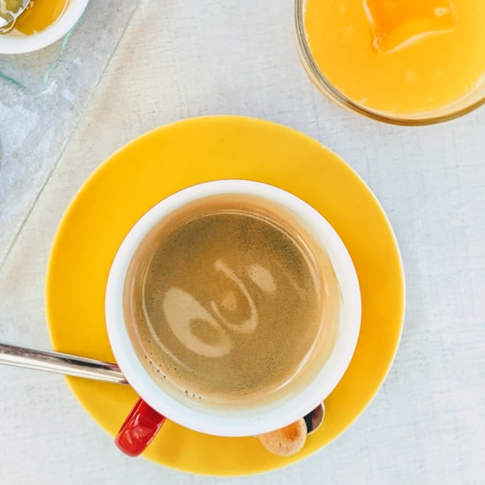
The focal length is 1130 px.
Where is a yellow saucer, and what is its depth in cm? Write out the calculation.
Location: (189, 168)
Edges: (52, 251), (403, 289)
Size in the image = √((403 - 52)² + (289 - 251)²) = 353 px
True size ≈ 13.9 cm
Distance from the camera = focal length · true size / size in the image = 1130 · 13.9 / 353 = 44.5 cm
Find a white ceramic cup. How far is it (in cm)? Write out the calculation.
Location: (243, 413)
Edges: (119, 446), (328, 224)
Size in the image = √((328 - 119)² + (446 - 224)²) = 305 px
True size ≈ 11.2 cm
Distance from the camera = focal length · true size / size in the image = 1130 · 11.2 / 305 = 41.5 cm
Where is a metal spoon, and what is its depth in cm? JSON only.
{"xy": [76, 368], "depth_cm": 43.0}
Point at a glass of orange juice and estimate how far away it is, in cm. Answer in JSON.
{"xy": [415, 5], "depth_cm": 44.4}
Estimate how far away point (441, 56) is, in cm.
44.8
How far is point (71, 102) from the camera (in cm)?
47.7
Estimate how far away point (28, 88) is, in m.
0.477
